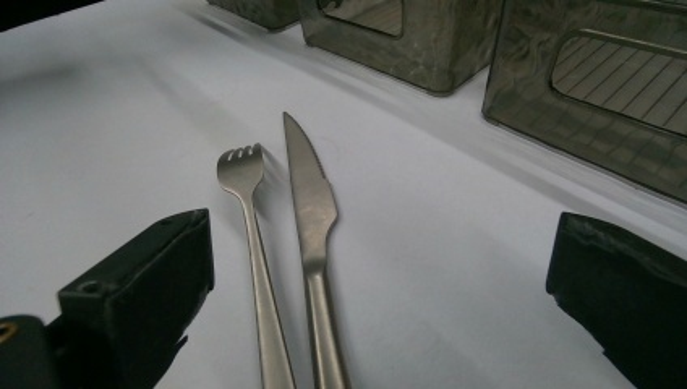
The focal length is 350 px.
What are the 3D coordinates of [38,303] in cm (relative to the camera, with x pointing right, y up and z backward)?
(-14.1, -5.0, -16.2)

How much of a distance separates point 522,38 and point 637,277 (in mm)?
139

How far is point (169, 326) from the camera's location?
67 mm

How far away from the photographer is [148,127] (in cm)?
24.8

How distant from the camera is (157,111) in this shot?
260 mm

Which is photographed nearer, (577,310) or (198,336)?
(577,310)

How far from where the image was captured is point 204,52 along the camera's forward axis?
318 millimetres

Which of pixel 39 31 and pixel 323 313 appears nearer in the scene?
pixel 323 313

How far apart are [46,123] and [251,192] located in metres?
0.21

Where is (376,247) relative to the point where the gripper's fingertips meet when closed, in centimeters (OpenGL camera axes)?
(0.7, -1.5, -4.7)

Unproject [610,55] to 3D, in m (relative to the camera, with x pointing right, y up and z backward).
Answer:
(0.181, 0.094, -0.235)

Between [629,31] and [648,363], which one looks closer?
[648,363]

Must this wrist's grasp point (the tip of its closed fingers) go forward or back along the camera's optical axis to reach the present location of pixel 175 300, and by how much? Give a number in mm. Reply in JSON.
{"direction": "back", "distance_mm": 43}

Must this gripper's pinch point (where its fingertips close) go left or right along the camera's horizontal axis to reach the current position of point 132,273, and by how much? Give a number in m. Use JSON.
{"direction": "left", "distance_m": 0.044}

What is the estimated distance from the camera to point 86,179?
218 mm

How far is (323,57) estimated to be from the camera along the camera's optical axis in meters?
0.28

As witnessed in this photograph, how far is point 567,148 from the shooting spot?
181mm

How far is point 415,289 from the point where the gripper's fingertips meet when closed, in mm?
49

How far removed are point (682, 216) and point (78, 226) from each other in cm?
29.6

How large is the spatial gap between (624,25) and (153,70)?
32.8 centimetres

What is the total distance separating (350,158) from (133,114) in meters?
0.18

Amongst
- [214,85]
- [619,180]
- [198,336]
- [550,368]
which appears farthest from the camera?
[214,85]

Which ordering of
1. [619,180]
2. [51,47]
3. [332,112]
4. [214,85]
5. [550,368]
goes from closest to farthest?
[550,368]
[619,180]
[332,112]
[214,85]
[51,47]

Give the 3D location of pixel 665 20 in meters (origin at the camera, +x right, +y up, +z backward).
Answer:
(0.116, 0.063, -0.126)

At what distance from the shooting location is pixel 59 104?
28.6cm

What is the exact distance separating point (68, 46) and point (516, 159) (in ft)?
1.46

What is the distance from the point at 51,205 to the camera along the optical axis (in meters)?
0.21
